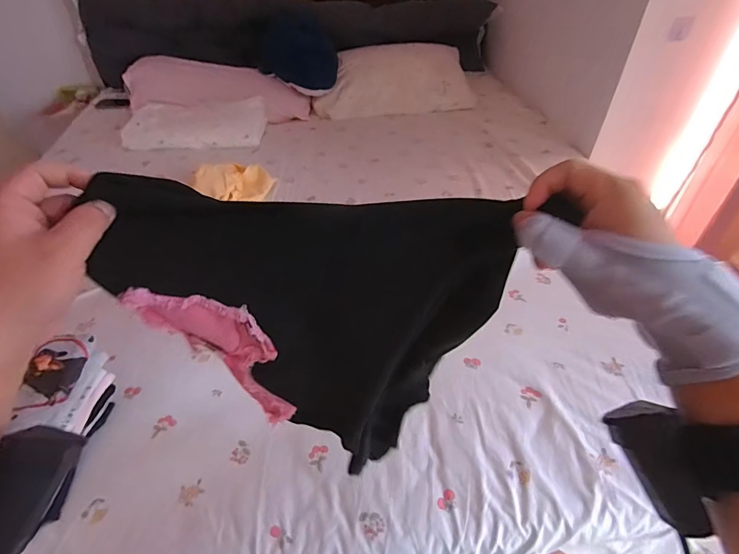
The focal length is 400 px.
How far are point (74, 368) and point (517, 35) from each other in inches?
68.22

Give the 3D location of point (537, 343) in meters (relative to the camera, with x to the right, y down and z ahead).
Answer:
(0.306, 0.121, 0.730)

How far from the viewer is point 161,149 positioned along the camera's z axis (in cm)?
135.1

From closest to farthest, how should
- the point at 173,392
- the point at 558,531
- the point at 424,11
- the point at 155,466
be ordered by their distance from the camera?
the point at 558,531
the point at 155,466
the point at 173,392
the point at 424,11

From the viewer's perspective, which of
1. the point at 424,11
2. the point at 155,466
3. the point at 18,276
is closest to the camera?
the point at 18,276

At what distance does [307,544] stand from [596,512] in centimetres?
38.3

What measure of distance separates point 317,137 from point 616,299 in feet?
4.525

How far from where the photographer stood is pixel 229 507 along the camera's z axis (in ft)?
1.798

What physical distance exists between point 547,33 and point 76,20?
1.842 m

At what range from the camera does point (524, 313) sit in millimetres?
780

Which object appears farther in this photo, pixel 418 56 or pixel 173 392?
pixel 418 56

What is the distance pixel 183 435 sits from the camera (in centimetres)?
62.3

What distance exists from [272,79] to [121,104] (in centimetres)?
62.7

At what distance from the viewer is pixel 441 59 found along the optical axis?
5.400ft

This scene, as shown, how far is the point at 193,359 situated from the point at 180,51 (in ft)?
5.151

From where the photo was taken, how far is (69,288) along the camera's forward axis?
0.256 m

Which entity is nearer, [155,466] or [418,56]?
[155,466]

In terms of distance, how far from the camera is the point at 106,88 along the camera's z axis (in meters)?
1.756

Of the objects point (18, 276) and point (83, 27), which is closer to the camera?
point (18, 276)

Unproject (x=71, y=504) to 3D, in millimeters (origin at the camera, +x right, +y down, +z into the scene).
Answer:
(-407, 311, 545)

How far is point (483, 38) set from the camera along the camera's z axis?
182.2 centimetres

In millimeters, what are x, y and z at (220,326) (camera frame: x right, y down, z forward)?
(-123, 41, 330)

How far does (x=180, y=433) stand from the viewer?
62.5cm
